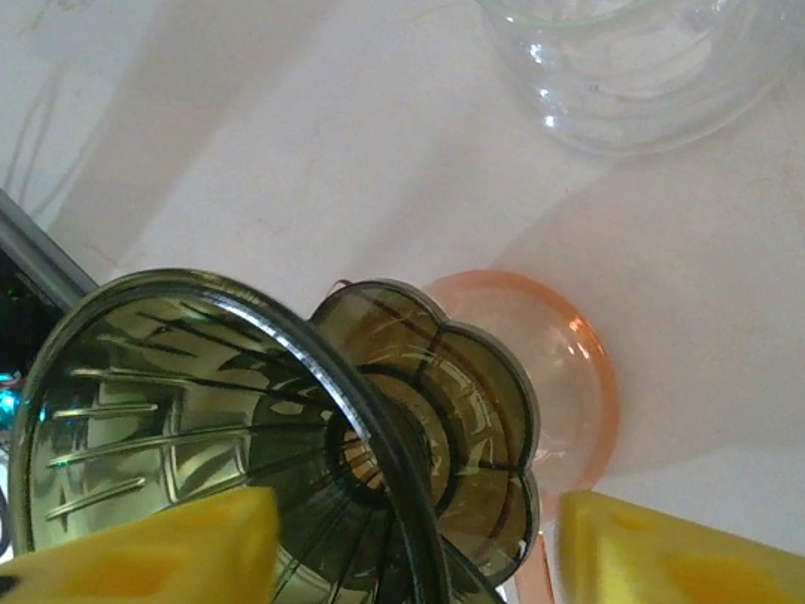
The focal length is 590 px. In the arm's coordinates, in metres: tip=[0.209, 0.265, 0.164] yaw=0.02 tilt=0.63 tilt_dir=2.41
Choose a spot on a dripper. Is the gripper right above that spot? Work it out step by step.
Dripper: at (219, 457)
Spot straight below the gripper: (598, 376)
Gap right in the picture ≈ -0.067 m
Gap up in the picture ≈ -0.007 m
Picture right, in the arm's axes = (cos(yaw), sin(yaw)) = (cos(0.02), sin(0.02)) = (1.000, 0.020)
Picture up, in the arm's axes = (-sin(yaw), cos(yaw)) = (-0.020, 1.000)
Move = gap right × picture right + gap up × picture up = -0.067 × (1.000, 0.020) + (-0.007) × (-0.020, 1.000) = (-0.067, -0.008) m
New position = tip + move = (0.209, 0.265) + (-0.067, -0.008) = (0.142, 0.257) m
Distance to move = √((-0.067)² + (-0.008)²) = 0.067 m
Lined up (within 0.02 m)? 0.067 ≥ 0.02, so no
